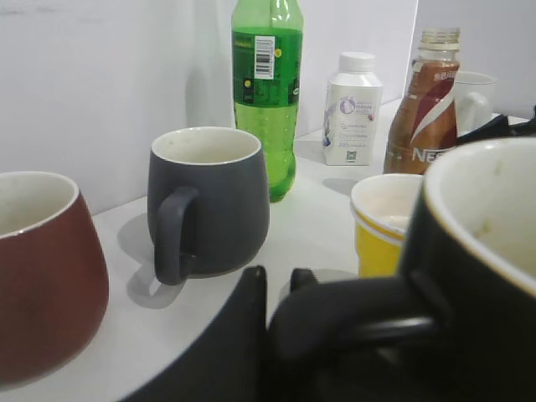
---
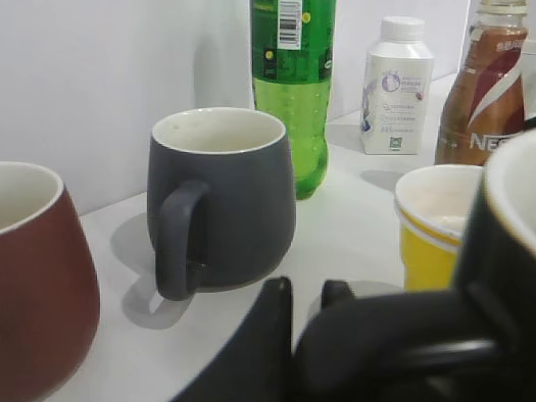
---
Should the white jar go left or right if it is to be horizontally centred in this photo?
left
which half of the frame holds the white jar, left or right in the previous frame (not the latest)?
right
